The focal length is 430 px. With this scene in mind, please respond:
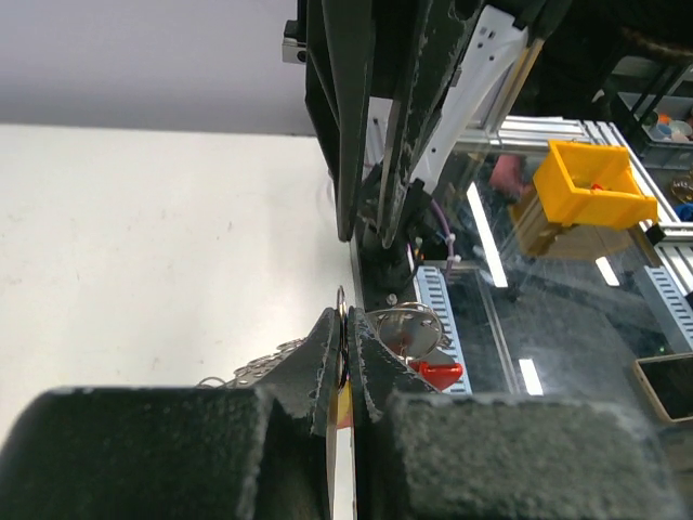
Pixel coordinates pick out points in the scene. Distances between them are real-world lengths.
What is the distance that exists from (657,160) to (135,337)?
8.432ft

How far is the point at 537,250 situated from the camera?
25.39 inches

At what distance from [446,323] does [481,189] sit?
277mm

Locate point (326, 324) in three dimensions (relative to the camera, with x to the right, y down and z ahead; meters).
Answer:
(-0.006, 0.018, 0.124)

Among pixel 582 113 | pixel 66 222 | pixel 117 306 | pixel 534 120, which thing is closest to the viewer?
pixel 117 306

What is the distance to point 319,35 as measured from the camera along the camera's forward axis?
0.525 ft

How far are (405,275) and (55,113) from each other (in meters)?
0.643

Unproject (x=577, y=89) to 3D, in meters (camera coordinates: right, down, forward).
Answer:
(1.015, -0.769, 1.847)

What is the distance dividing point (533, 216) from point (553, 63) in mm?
1538

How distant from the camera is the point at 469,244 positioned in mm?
636

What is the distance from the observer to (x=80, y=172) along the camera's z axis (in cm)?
61.8

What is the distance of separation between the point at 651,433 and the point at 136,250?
2.202 ft

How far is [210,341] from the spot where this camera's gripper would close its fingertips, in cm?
38.8

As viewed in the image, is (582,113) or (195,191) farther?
(582,113)

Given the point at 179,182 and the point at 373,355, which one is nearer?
the point at 373,355

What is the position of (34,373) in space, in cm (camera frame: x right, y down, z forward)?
(-33.6, 11.7, 45.0)

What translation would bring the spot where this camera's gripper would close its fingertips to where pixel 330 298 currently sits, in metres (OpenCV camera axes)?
(-0.021, 0.026, 0.400)

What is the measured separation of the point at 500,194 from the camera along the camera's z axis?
2.327 ft

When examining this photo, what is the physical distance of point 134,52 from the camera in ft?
2.076

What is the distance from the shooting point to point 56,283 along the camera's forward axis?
514mm

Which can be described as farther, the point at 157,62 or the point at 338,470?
the point at 157,62

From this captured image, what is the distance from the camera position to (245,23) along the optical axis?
609 millimetres

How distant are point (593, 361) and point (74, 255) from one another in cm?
68.3

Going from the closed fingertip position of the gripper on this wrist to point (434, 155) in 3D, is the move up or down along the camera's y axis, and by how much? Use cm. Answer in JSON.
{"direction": "up", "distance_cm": 13.7}

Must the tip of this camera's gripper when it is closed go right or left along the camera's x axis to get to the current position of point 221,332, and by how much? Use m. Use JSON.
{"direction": "left", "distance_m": 0.149}

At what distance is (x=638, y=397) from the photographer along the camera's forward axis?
52.2 centimetres

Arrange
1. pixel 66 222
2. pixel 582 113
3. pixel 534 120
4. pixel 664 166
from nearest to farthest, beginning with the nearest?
1. pixel 66 222
2. pixel 534 120
3. pixel 582 113
4. pixel 664 166
